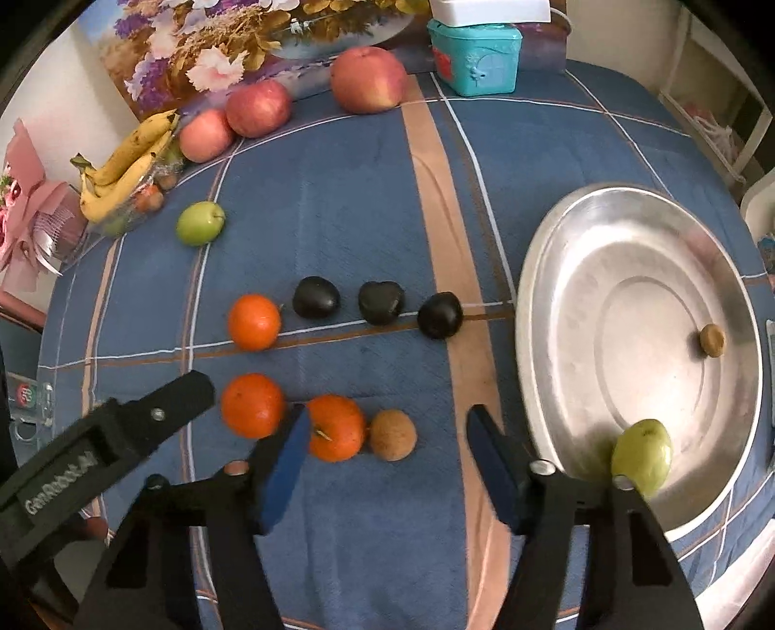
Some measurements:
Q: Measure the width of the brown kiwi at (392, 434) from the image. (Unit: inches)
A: 1.0 inches
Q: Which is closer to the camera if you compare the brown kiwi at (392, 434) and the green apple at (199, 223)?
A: The brown kiwi
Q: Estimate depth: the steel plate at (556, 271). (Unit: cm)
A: 14.9 centimeters
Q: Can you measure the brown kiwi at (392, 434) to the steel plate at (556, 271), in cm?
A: 12.8 centimeters
